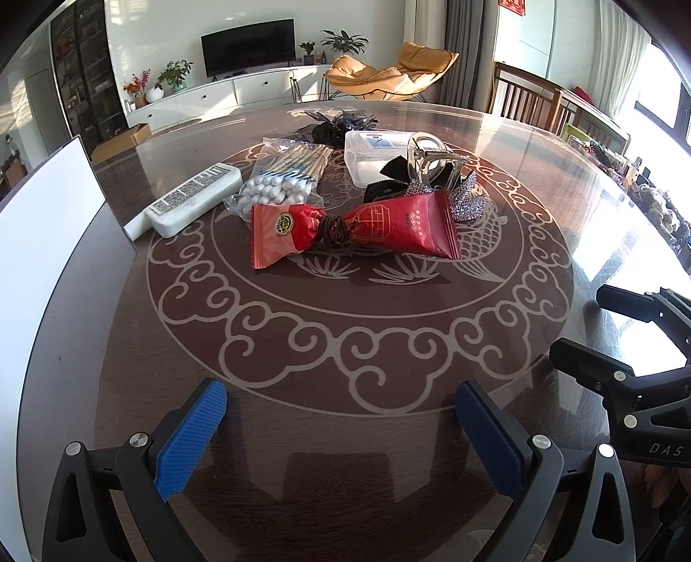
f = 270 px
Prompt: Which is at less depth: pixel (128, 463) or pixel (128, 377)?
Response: pixel (128, 463)

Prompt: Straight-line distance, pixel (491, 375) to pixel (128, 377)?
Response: 19.1 cm

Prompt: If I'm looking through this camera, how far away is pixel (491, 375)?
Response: 11.6 cm

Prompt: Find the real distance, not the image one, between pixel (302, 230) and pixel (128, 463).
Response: 13.4 cm

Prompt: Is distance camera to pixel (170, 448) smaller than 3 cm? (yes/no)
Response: no

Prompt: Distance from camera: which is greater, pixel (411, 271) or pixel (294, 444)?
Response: pixel (411, 271)

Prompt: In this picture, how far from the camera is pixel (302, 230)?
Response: 14.8 cm

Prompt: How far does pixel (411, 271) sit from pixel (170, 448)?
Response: 14.6 cm

